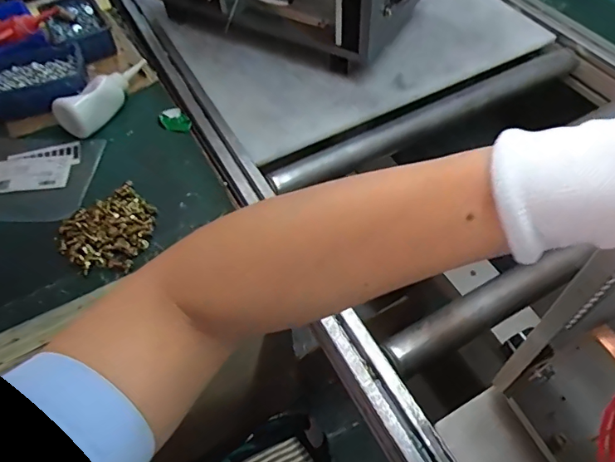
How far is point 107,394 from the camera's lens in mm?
221

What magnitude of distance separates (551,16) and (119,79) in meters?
0.789

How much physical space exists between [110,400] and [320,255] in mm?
119

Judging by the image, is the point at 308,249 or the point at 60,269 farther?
the point at 60,269

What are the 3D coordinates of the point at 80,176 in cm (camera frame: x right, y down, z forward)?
(-31.8, -7.6, 66.0)

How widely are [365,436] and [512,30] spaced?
0.956m

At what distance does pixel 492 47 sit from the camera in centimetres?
84.2

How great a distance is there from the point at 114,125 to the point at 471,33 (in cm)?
64.5

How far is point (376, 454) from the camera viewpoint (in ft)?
3.768

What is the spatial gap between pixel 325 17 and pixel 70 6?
1.516 feet

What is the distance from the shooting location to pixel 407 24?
2.777 feet

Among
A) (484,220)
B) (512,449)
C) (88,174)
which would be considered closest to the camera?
(484,220)

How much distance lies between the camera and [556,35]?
855 mm

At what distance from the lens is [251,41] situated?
84.7 cm

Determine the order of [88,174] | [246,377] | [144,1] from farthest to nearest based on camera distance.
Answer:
[144,1] → [246,377] → [88,174]

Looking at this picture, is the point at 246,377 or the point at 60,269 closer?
the point at 60,269

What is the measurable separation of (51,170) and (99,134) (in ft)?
0.287

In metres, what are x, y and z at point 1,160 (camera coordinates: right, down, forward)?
(-0.457, -0.105, 0.703)

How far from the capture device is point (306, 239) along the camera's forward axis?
0.230m

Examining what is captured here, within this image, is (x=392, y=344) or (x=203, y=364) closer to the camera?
(x=203, y=364)

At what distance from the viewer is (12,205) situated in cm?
65.3

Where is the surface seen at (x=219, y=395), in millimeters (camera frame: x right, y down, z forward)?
(-151, 281, 806)

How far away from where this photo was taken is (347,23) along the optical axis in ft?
2.371
